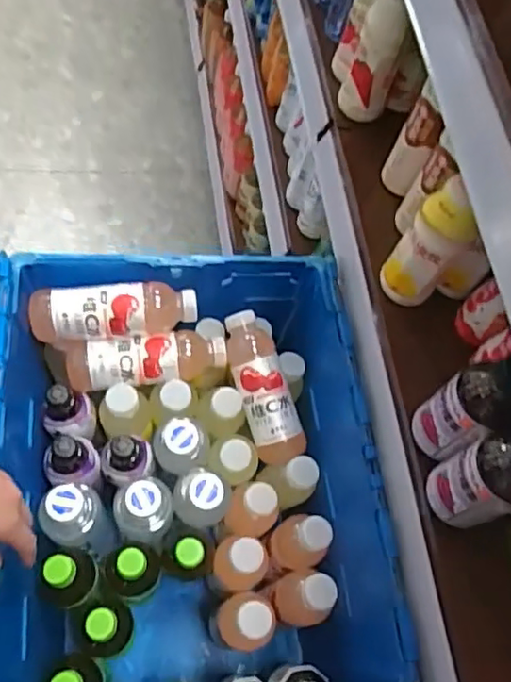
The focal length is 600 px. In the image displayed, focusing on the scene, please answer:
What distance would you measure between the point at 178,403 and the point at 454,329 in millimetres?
355

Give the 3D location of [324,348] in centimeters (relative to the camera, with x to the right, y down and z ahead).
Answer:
(9.7, 1.2, 84.5)

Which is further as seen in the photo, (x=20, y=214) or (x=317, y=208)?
(x=20, y=214)

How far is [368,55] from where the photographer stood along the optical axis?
0.841 meters

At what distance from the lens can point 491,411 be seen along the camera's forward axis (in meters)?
0.570

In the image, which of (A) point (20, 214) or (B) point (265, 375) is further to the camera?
(A) point (20, 214)

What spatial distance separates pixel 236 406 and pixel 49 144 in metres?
1.405

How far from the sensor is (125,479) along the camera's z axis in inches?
28.65

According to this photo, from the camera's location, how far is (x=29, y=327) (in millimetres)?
761

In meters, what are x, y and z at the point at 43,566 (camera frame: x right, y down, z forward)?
(-0.226, 0.241, 0.630)

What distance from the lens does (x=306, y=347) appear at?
2.823 ft

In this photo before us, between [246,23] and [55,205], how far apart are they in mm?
699

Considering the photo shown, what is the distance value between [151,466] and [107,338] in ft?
0.551

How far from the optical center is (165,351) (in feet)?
2.488

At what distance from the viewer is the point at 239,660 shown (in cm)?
79.6

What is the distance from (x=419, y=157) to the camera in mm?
785

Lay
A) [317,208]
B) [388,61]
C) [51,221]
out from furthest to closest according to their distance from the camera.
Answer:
1. [51,221]
2. [317,208]
3. [388,61]

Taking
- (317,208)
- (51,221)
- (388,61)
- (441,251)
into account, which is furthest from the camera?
(51,221)

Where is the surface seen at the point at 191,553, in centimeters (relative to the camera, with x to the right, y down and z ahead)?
(-7.1, 23.7, 65.6)

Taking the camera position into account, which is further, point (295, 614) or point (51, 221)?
point (51, 221)

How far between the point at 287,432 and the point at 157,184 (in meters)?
1.328

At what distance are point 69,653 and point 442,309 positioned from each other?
59.5 cm

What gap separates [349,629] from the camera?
2.249ft
